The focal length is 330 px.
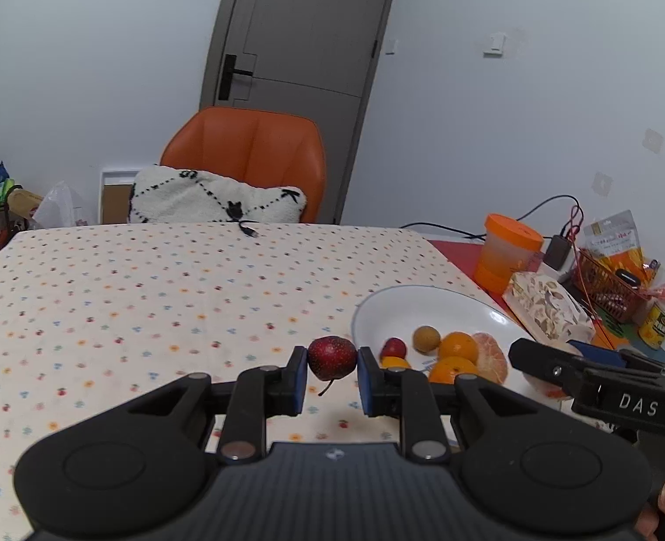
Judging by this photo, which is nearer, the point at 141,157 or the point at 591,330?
the point at 591,330

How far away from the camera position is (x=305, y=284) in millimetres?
369

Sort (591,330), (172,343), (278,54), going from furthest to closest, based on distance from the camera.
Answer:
(278,54), (591,330), (172,343)

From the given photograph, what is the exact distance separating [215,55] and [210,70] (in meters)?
0.076

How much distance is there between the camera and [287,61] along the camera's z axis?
1.358m

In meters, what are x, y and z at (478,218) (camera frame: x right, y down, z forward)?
(0.499, -0.181, 1.028)

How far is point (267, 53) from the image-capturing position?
1.304 m

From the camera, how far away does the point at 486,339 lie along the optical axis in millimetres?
299

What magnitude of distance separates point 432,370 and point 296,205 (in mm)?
624

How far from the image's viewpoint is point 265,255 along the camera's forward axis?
412mm

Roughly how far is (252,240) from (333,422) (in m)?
0.294

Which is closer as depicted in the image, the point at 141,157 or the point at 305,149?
the point at 305,149

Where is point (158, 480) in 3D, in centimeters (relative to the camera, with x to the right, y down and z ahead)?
(-3.2, 3.9, 4.5)

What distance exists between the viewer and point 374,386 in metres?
0.103

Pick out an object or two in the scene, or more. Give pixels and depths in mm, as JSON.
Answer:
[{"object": "white cushion", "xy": [215, 200], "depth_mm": 755}, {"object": "small dark red fruit", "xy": [332, 357], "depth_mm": 141}, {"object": "patterned tissue pack", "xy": [546, 307], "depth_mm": 349}, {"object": "peeled citrus", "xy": [489, 363], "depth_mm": 270}, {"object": "orange chair", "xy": [249, 159], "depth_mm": 870}, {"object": "white plate", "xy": [429, 303], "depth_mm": 334}]

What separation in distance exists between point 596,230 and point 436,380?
0.678m

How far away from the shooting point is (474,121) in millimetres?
999

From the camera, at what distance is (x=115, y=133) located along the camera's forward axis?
1.208 meters
